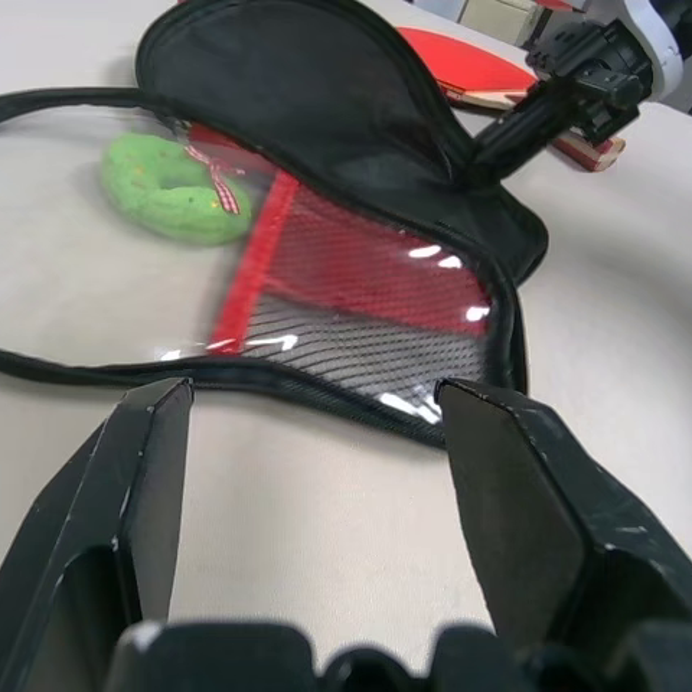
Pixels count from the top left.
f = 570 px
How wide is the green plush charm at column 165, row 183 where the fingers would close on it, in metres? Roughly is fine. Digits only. 0.07
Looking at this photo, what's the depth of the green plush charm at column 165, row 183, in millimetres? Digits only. 257
